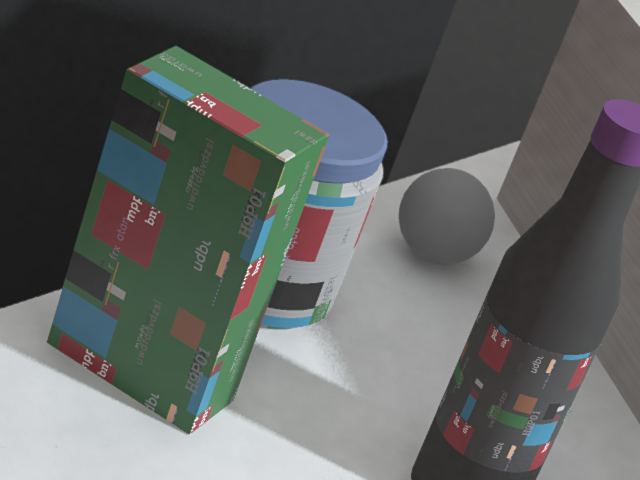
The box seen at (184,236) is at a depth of 98.3cm.
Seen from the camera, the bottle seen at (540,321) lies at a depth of 96.5cm.
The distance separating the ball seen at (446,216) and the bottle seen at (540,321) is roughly 23.9cm.
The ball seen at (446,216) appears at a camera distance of 119.6cm.
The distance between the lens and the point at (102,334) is 103.0cm.
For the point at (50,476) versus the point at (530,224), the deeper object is the point at (530,224).
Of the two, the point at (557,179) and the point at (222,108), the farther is the point at (557,179).
